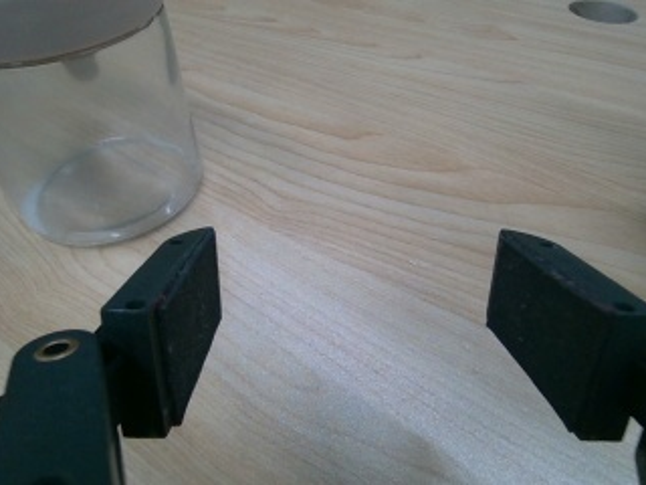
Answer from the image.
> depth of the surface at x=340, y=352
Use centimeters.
Approx. 14.1 centimeters
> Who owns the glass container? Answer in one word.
Unknown
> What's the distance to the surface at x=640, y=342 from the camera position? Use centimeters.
Approx. 6.6 centimeters
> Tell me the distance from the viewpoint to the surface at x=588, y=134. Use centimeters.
Approx. 22.6 centimeters
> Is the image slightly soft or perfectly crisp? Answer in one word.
Soft
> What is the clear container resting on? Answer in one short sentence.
The clear container is resting on a light wood-grain surface.
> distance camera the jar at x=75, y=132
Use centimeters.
Approx. 13.8 centimeters
